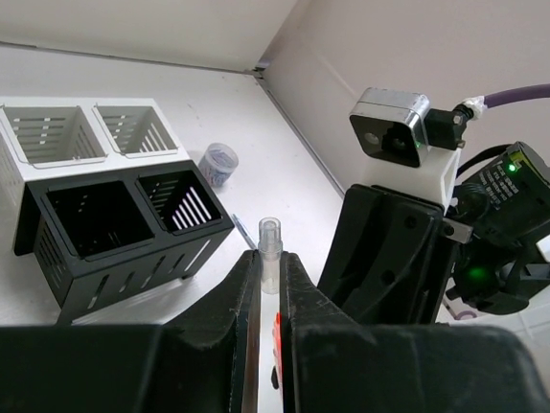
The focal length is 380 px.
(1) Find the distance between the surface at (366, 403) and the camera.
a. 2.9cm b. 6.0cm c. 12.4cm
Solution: a
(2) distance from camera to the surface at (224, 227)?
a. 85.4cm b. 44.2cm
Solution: b
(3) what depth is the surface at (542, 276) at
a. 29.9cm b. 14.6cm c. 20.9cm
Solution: a
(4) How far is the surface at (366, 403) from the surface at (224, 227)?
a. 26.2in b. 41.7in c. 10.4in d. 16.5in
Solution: d
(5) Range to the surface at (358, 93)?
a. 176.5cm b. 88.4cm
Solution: b
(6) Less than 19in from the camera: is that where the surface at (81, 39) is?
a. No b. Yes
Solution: a
